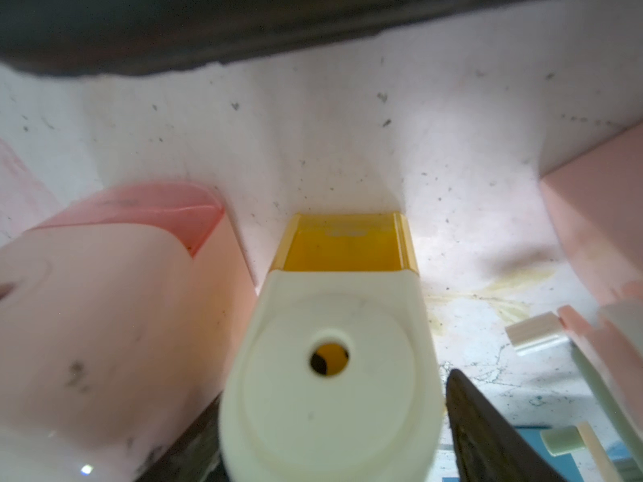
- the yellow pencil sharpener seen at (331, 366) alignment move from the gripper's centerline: left: 4 mm / up: 33 mm
